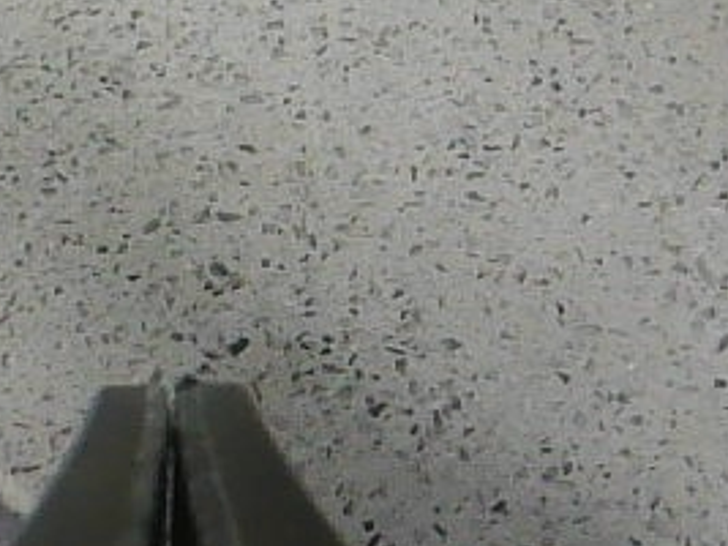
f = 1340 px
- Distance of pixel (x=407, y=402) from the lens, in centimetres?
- Around 22.4 centimetres.
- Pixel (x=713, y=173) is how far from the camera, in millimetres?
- Around 254 millimetres.
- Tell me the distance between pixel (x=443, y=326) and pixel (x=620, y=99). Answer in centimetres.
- Around 6.0 centimetres.
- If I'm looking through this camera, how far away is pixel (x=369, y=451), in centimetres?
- Around 21.9 centimetres.
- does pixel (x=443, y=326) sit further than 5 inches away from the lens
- Yep.
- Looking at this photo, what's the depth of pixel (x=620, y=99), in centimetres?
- Around 25.9 centimetres.
